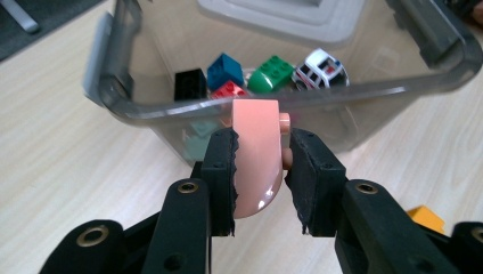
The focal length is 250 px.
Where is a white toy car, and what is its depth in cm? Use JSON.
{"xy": [320, 73], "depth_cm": 26.0}
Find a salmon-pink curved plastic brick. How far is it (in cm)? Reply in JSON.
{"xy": [260, 123], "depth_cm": 11.7}
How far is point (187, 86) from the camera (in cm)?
28.0
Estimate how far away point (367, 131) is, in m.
0.220
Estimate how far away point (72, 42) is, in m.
0.359
